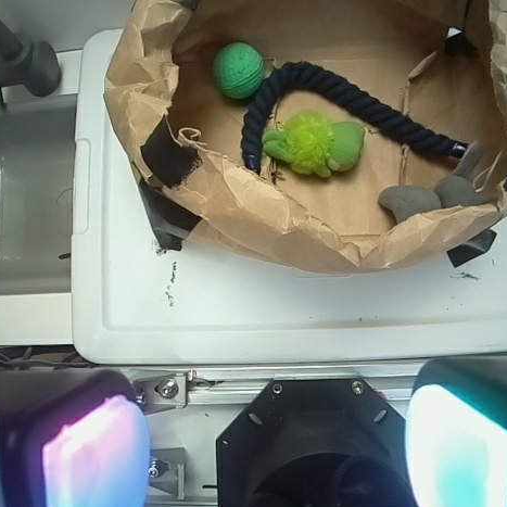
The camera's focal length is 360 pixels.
The breadth of the ball is about 39 millimetres.
Out of the sink and the ball, closest to the camera is the ball.
The sink at (1,205) and the black faucet at (1,65) sit about 147 millimetres from each other.
From the viewpoint of this photo, the black faucet is 290 millimetres away.
